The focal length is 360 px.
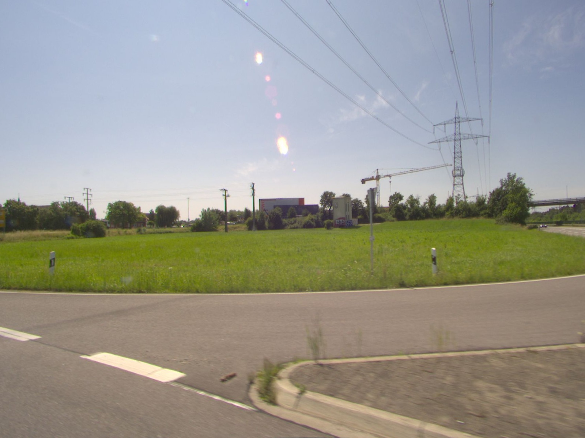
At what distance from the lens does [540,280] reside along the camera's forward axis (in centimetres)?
1040

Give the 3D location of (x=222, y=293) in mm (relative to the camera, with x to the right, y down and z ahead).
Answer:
(-1787, 1837, 9249)

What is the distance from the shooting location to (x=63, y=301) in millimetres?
8274

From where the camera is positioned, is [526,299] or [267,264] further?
[267,264]

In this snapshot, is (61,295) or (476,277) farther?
(476,277)

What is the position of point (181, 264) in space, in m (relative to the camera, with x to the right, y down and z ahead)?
(-5.64, 2.23, 18.61)

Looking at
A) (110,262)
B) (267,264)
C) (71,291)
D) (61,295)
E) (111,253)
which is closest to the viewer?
(61,295)

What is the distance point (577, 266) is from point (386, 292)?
8.82 metres

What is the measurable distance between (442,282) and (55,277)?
1089 centimetres

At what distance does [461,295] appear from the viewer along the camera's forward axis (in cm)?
815

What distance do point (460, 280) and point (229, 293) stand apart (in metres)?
6.48

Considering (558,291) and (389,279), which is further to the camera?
(389,279)

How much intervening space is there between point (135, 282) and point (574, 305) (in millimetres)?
10315

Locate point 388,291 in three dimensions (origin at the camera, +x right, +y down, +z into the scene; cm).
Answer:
(249, 180, 918)

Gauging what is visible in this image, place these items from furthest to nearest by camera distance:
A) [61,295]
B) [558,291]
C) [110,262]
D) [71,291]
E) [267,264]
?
[110,262] → [267,264] → [71,291] → [61,295] → [558,291]

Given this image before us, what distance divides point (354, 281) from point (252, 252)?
52.9 feet

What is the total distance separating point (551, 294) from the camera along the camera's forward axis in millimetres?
8164

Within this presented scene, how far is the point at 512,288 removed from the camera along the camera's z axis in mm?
9182

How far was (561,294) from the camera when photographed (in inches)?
316

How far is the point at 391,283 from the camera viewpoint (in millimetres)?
10010

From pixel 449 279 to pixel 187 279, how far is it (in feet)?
26.0

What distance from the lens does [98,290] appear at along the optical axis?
31.9ft

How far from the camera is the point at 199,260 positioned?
65.6ft
